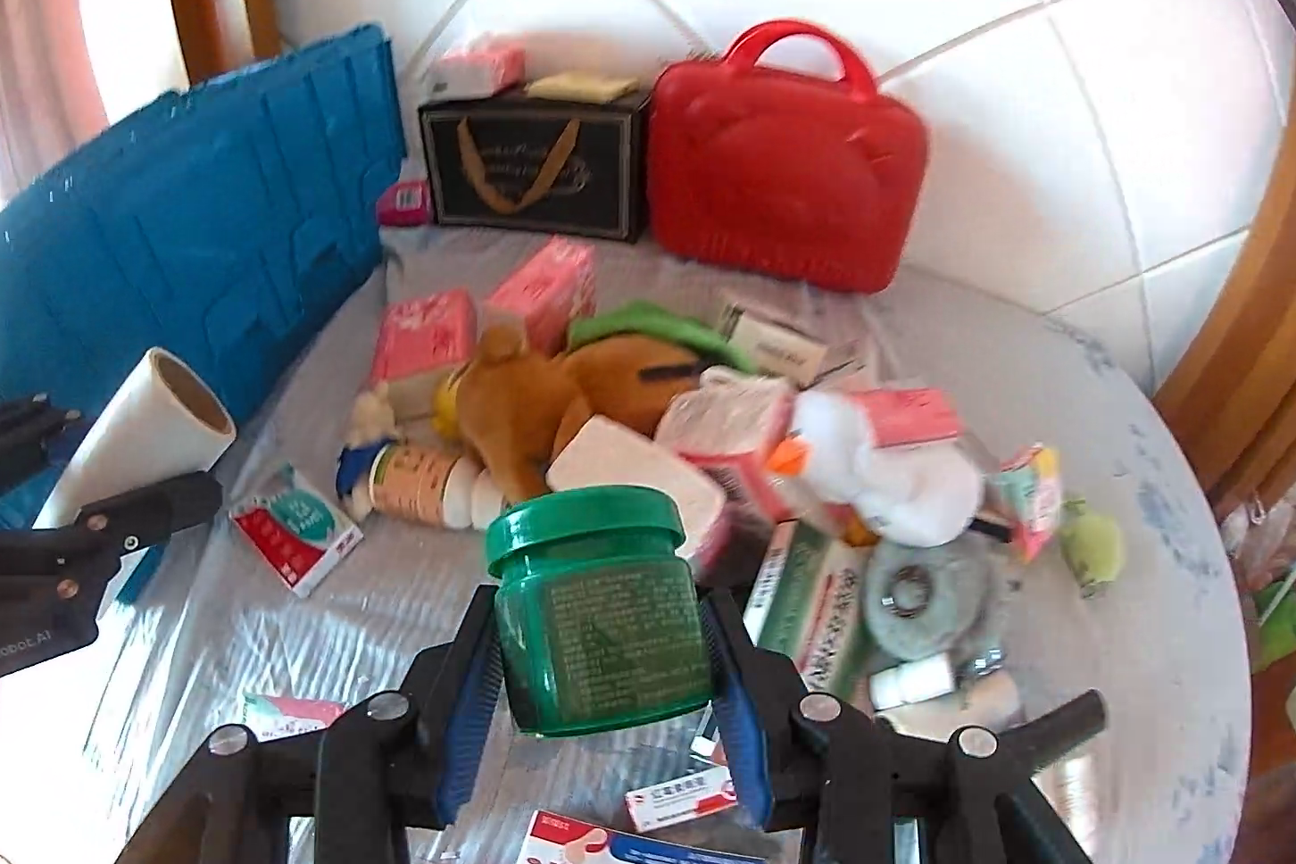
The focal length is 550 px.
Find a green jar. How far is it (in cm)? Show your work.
Location: (597, 610)
Endpoints: (577, 489), (616, 729)
Apparent span = sqrt((616 - 577)^2 + (729 - 489)^2) = 243 px
Real span: about 4.3 cm
Depth = focal length * real span / apparent span = 550 * 4.3 / 243 = 9.7 cm
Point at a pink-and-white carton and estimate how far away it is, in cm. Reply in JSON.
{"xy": [552, 292], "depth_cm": 44.1}
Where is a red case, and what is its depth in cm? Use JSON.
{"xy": [776, 170], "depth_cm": 47.2}
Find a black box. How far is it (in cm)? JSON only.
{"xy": [512, 159], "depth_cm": 58.0}
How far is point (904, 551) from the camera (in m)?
0.272
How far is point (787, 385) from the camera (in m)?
0.285
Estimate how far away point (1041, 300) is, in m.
0.598
